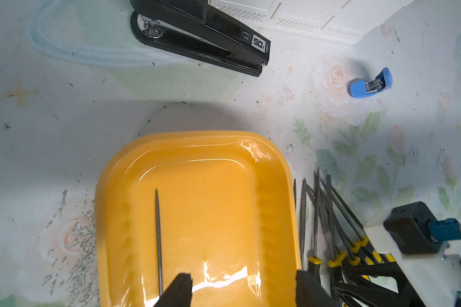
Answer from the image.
forward distance from the gripper tips along the tool axis to the black stapler near (177, 24):
16 centimetres
gripper tip distance to the small blue staple remover near (363, 89):
33 centimetres
gripper-frame up/down to the black stapler near (177, 24):
up: 11 centimetres
the black stapler near (177, 24) side-to-side offset relative to the gripper:
left: 6 centimetres
